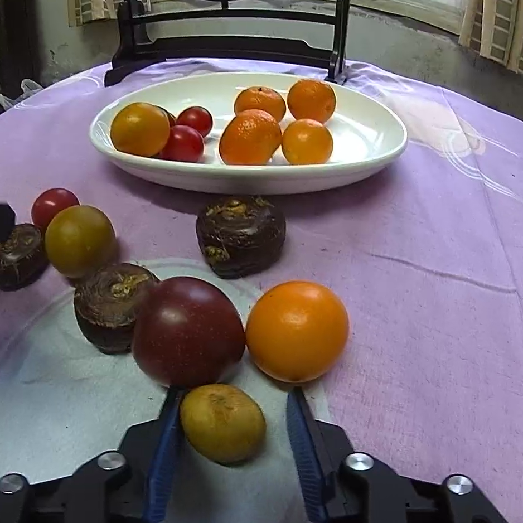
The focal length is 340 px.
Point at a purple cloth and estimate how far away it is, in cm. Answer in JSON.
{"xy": [512, 354], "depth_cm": 13.6}
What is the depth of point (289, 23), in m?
0.785
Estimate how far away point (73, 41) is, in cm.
101.7
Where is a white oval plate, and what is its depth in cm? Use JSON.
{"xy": [369, 135], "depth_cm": 25.6}
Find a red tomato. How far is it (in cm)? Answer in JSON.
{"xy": [53, 201], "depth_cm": 18.0}
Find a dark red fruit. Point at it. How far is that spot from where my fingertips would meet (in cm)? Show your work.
Where the fingertips would meet: pixel (239, 404), depth ≈ 12.9 cm
Dark red fruit: pixel (189, 331), depth ≈ 11.0 cm
Forward = object depth - fingertip depth = 11.0 - 12.9 = -1.9 cm
Right of the fingertips ≈ -1.6 cm
Down from the fingertips ≈ -3.0 cm
Total distance = sqrt(forward^2 + right^2 + down^2) = sqrt((-1.9)^2 + (-1.6)^2 + (-3.0)^2) = 3.9 cm
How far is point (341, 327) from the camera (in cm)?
11.8
